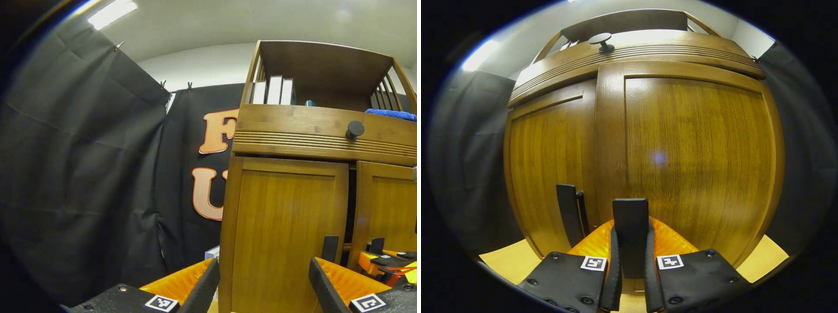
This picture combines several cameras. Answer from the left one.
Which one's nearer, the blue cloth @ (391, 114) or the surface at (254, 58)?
the blue cloth @ (391, 114)
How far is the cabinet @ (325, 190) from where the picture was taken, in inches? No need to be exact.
13 inches
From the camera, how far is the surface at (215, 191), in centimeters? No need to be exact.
99 centimeters
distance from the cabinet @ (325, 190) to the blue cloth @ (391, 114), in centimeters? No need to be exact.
33 centimeters
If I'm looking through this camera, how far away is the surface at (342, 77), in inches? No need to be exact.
24 inches
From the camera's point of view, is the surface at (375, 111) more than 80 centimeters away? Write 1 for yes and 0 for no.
0
